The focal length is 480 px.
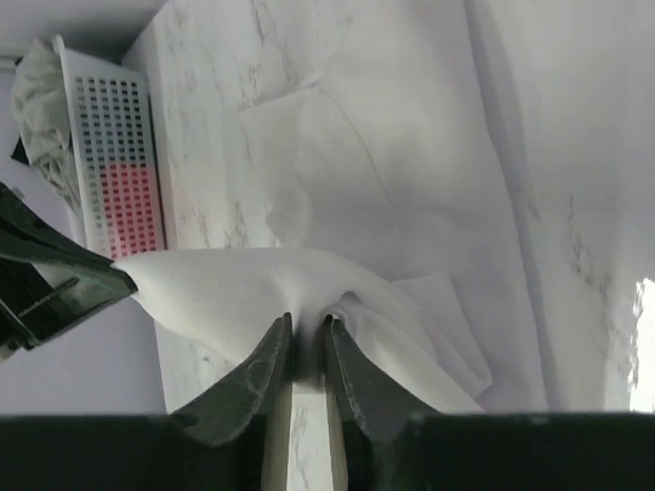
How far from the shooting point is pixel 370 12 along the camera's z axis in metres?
0.253

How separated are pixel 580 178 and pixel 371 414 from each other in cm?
13.8

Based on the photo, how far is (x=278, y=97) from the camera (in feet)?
1.142

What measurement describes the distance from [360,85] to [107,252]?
0.465 meters

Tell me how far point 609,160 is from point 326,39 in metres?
0.185

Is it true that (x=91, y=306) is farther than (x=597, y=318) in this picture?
Yes

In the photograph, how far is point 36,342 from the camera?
0.291 metres

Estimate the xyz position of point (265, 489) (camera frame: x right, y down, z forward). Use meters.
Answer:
(-0.009, 0.036, 0.068)

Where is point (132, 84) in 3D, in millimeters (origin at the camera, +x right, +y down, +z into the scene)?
(-254, -210, 616)

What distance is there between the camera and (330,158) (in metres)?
0.302

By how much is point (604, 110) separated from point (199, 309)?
179 millimetres

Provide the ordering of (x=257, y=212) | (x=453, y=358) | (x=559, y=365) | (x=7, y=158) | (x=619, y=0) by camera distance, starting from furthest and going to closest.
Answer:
(x=7, y=158) > (x=257, y=212) > (x=453, y=358) > (x=559, y=365) > (x=619, y=0)

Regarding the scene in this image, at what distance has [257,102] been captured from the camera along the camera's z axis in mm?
377

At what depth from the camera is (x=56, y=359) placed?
31.64 inches

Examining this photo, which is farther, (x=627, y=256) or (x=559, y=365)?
(x=559, y=365)

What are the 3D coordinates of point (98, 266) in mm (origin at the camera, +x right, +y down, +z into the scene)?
(-135, 12, 276)

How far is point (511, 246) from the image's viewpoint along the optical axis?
200mm

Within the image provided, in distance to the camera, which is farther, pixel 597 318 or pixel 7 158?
pixel 7 158

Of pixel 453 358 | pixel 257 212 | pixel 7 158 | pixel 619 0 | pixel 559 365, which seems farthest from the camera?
pixel 7 158

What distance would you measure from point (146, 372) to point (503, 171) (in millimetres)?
856

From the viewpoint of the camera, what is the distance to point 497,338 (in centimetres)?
21.1

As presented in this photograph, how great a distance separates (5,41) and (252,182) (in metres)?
0.505

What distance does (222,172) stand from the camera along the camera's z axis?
0.460 meters
